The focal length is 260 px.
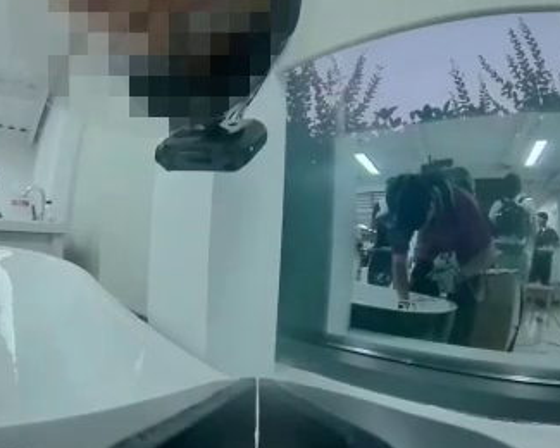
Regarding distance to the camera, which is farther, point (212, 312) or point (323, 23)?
point (323, 23)

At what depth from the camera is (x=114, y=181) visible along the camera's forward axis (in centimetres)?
110.3

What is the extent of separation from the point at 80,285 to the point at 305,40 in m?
0.883

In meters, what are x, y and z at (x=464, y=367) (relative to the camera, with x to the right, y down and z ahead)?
(0.408, 0.301, 0.453)

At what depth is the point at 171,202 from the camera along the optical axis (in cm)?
48.4

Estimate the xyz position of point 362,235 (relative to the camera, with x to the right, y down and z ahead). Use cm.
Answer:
(25.2, 3.2, 77.8)

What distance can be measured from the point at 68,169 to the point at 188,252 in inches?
72.97

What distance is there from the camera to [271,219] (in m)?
0.548

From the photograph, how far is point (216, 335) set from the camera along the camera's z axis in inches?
16.08

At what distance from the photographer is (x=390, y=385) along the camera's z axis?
44.9 centimetres

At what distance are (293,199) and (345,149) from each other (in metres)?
0.224

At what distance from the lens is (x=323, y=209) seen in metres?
0.808

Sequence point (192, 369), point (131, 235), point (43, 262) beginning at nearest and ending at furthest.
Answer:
point (192, 369), point (43, 262), point (131, 235)

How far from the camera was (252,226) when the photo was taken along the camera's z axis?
49.7 centimetres

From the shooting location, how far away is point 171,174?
494 mm

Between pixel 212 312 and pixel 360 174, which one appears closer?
pixel 212 312

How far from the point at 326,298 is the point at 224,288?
1.419 feet

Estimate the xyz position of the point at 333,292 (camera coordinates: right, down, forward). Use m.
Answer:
(0.166, 0.207, 0.773)

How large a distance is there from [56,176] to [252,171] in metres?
1.885

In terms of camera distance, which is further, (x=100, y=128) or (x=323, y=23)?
(x=100, y=128)

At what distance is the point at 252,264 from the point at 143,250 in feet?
1.897

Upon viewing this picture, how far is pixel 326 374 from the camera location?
52.8 centimetres

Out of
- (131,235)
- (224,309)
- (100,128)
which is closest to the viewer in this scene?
(224,309)
